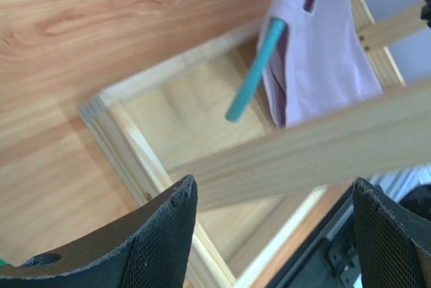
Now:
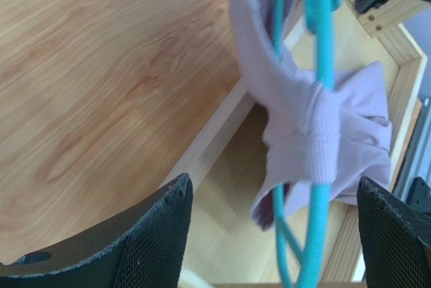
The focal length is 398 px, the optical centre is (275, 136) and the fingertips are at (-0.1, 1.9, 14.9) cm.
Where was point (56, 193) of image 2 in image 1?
[50, 45]
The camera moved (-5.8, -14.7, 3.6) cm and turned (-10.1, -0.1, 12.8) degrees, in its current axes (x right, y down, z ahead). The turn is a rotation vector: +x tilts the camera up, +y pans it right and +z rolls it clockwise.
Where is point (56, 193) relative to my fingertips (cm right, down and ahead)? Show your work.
In image 1: (50, 45)
Lens distortion: small
Without the rotation = (50, 45) rotated by (10.1, 0.1, -12.8) degrees = (17, 24)
Parallax in y = 24 - 193 = -169 px
Pixels from centre = 24 - 136 = -112 px
Depth = (focal length * move down - pixels from centre * move ahead) / parallax = (398 * (-14.7) - (-112) * 3.6) / (-169) = (-5850.6 - (-403.2)) / (-169) = -5447.4 / (-169) = 32.2 cm
Right of the camera: about -17.9 cm
Down from the camera: about 4.7 cm
From the fingertips = (right, down, depth) - fingertips = (-17.9, 4.7, 32.2) - (-0.1, 1.9, 14.9) = (-17.8, 2.8, 17.3) cm
Would the fingertips close on that exact spot? no
